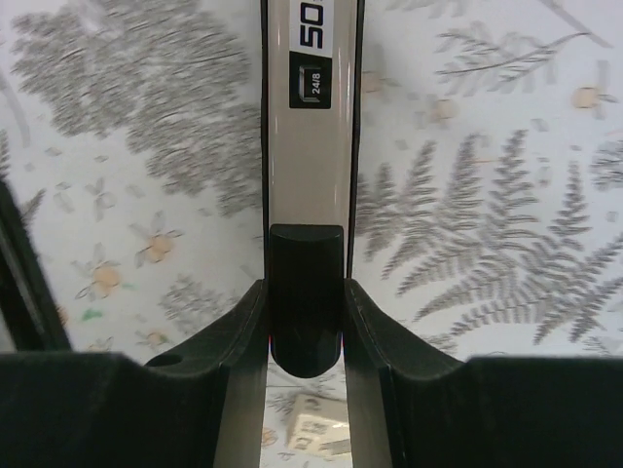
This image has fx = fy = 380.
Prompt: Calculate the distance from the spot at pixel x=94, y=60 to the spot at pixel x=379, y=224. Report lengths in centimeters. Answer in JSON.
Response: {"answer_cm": 13.7}

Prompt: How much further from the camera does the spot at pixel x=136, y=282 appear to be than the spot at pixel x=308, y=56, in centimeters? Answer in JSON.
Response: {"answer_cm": 8.2}

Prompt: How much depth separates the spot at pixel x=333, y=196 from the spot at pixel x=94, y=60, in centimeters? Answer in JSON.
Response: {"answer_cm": 2.4}

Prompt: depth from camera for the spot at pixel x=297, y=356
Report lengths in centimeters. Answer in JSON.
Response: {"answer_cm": 14.1}

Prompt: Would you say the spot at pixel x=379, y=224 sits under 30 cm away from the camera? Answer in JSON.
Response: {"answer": true}

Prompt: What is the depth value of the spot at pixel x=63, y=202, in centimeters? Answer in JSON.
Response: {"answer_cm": 17.7}

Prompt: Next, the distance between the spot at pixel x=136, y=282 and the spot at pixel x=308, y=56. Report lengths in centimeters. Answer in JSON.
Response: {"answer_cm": 14.2}

